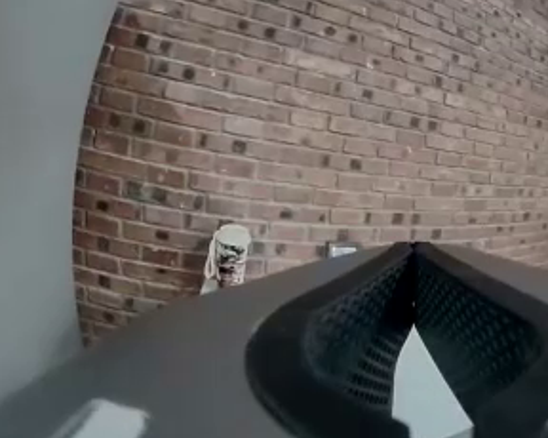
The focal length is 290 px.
nearer the camera, the surface at x=459, y=233 or the surface at x=206, y=275: surface at x=206, y=275
the surface at x=522, y=48 ↔ the surface at x=368, y=299 distance (centimeters): 144
the surface at x=522, y=48 depth (from camera) (centimeters): 78
